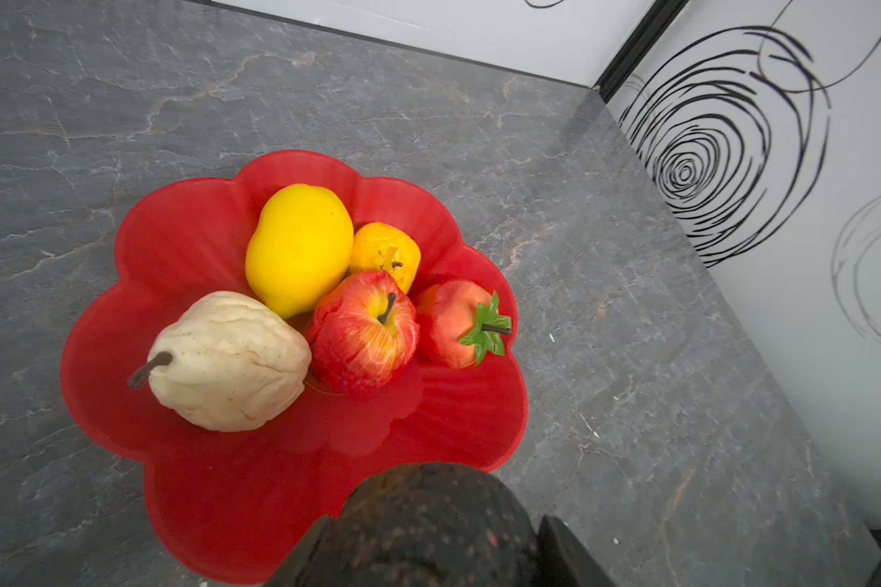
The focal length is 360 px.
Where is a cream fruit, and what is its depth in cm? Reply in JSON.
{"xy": [231, 361], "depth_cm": 15.9}
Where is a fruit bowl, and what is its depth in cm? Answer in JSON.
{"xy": [228, 501], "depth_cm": 17.6}
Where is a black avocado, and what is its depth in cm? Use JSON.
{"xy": [430, 534], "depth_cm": 6.9}
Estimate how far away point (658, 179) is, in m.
0.62
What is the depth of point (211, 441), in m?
0.19
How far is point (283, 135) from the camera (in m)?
0.32
